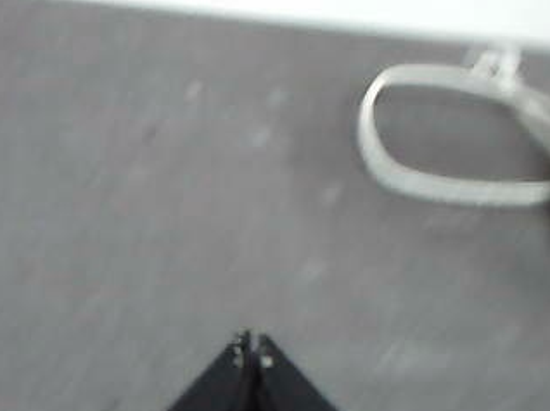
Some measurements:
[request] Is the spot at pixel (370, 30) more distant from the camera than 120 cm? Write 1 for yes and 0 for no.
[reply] 0
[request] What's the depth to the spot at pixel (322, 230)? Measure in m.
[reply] 0.456 m, roughly.
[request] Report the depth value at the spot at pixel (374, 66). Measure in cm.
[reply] Depth: 70.7 cm.
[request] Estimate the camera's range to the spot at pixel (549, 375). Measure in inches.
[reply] Around 14.7 in.
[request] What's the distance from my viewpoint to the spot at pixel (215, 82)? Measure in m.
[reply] Depth: 0.628 m.
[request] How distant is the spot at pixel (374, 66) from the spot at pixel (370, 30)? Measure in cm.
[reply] I get 10.4 cm.
